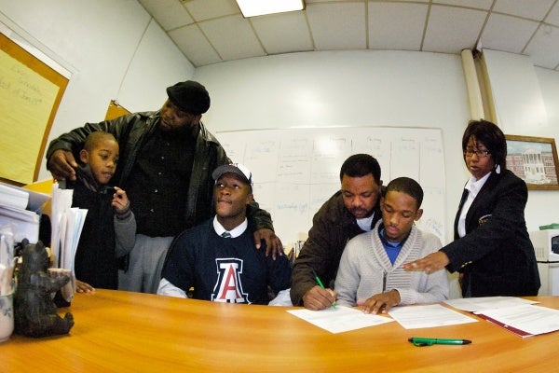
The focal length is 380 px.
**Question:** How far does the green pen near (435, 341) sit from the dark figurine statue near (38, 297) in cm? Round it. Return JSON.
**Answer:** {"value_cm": 81}

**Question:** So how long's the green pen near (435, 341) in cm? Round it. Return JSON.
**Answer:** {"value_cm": 13}

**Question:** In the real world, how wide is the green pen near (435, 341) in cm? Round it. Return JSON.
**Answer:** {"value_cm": 1}

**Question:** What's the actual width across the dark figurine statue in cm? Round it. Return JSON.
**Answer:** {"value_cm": 11}

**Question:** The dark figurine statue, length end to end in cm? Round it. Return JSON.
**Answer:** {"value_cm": 18}

